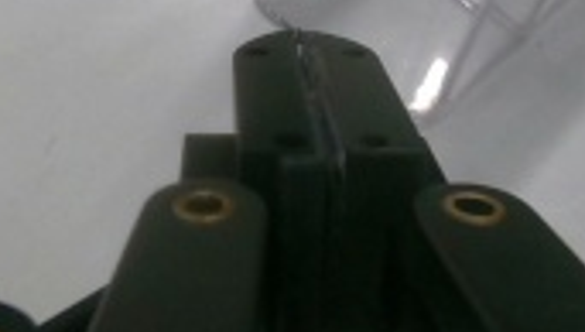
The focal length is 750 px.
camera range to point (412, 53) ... 192 mm
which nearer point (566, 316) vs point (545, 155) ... Point (566, 316)
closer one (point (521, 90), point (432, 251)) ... Point (432, 251)
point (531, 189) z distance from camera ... 175 mm
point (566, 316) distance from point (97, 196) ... 124 mm
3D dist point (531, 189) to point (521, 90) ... 27 mm
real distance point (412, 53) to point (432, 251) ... 123 mm
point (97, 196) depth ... 169 mm
